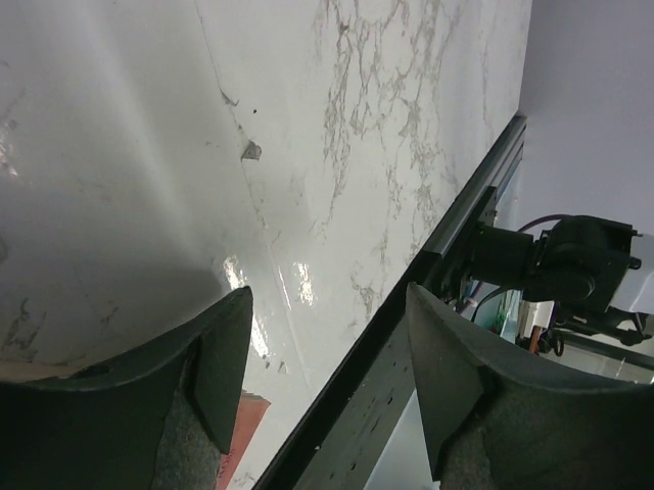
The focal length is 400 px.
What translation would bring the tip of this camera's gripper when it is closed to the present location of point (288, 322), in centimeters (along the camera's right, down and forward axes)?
(-2.0, 1.8, 4.3)

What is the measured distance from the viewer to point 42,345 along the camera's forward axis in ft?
0.328

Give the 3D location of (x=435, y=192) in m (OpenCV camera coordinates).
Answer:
(0.086, -0.045, 0.334)

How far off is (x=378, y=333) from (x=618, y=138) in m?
0.517

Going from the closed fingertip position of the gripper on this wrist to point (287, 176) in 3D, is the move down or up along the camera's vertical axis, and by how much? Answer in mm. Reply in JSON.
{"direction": "up", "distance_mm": 48}

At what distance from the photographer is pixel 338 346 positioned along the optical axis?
244mm

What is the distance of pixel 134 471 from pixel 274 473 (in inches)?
7.03

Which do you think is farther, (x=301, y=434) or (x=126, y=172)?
(x=301, y=434)

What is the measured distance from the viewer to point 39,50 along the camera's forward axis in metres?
0.086

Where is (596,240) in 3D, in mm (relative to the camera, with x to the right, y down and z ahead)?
(243, -6, 367)

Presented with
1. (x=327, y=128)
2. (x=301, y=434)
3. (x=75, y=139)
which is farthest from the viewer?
(x=301, y=434)

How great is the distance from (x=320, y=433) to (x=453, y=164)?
248mm

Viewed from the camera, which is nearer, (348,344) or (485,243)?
(348,344)

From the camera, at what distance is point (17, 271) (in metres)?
0.092

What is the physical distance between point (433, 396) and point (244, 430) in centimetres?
8.4

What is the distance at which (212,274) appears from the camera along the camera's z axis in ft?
0.470

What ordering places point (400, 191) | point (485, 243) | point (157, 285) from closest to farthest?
point (157, 285), point (400, 191), point (485, 243)

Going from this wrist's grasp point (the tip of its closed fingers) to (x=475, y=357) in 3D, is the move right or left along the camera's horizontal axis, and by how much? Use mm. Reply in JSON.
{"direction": "right", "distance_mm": 31}

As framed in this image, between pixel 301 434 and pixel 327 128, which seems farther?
pixel 301 434

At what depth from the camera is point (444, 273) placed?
382 millimetres

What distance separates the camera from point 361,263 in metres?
0.245

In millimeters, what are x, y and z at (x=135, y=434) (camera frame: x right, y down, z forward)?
(-31, 30, 63)

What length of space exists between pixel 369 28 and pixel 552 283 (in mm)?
299

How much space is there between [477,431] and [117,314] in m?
0.100

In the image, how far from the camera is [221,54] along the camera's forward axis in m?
0.125

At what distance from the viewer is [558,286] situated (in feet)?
1.229

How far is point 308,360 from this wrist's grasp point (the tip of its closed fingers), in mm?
81
